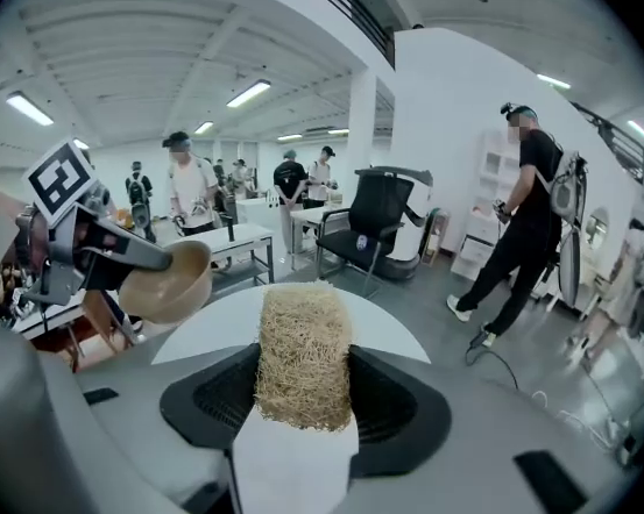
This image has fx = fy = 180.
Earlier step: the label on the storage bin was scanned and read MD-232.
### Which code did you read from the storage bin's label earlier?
The code on the storage bin's label was MD-232.

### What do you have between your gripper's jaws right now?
I have a rough, straw-coloured fibrous block between my jaws.

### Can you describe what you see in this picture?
A bright white workroom with several people, tables and office seating is seen past black gripper jaws with a fibrous tan block between them, while another gripper holds a bowl on the left.

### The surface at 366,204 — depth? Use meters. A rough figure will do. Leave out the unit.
1.5

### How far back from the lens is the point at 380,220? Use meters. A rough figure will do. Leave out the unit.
1.4

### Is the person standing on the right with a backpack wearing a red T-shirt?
No, the T-shirt is black.

